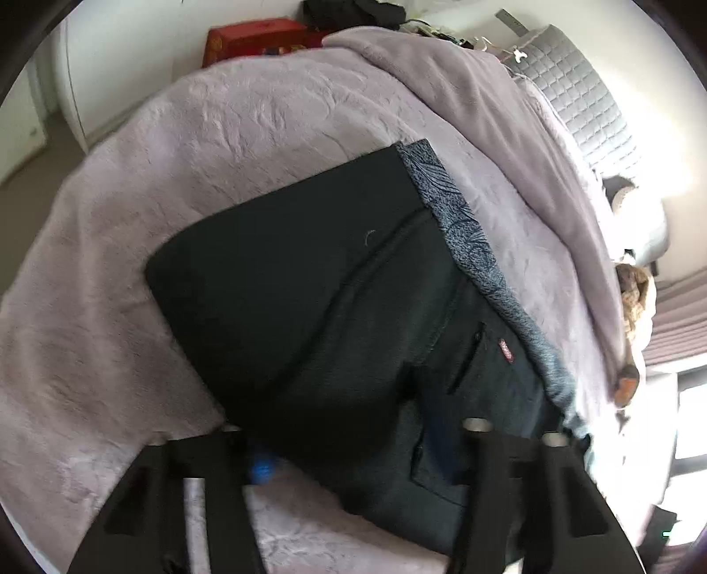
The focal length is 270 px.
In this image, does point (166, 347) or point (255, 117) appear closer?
point (166, 347)

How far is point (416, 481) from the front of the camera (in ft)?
0.376

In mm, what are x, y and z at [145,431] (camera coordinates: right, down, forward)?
(-81, 51, 73)

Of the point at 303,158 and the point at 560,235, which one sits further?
the point at 560,235

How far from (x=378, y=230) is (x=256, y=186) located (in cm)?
6.6

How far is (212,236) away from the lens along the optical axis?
9.9 centimetres

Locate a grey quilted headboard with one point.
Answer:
(587,105)

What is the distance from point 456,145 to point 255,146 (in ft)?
0.657

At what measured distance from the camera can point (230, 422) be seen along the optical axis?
92mm

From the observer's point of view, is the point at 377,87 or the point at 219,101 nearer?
the point at 219,101

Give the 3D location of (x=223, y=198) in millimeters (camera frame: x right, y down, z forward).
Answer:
(-62, -48, 113)

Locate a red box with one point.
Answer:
[256, 37]

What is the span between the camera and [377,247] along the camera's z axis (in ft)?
0.442

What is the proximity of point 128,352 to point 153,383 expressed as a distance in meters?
0.016

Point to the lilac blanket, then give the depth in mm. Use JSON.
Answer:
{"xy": [132, 264], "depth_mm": 87}

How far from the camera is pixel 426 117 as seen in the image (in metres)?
0.217

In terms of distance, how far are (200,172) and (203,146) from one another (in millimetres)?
19

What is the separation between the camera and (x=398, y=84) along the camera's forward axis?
0.698ft

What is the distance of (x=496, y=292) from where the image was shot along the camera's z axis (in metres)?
0.173

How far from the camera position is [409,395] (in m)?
0.122
